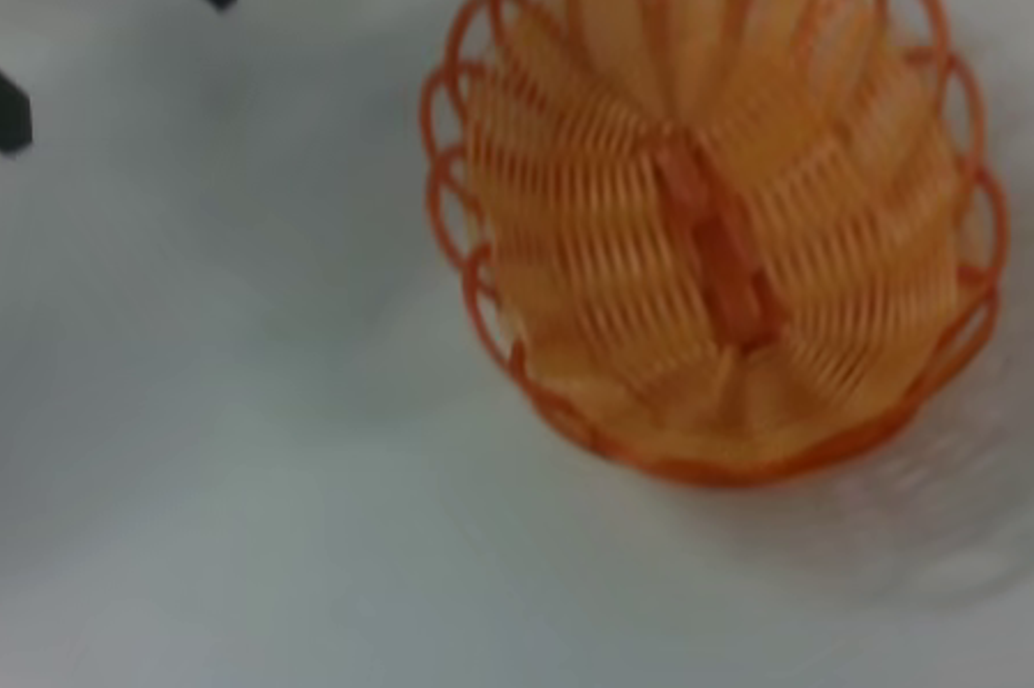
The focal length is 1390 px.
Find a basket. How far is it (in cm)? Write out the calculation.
Pixel: (733, 284)
Endpoints: (454, 265), (981, 99)
Apparent span = √((981 - 454)² + (265 - 99)²) = 553 px
Physical span ≈ 14.7 cm
Depth = focal length × physical span / apparent span = 1390 × 14.7 / 553 = 36.9 cm
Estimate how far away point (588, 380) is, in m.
0.34
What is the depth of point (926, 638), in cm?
31.7
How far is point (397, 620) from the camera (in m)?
0.36
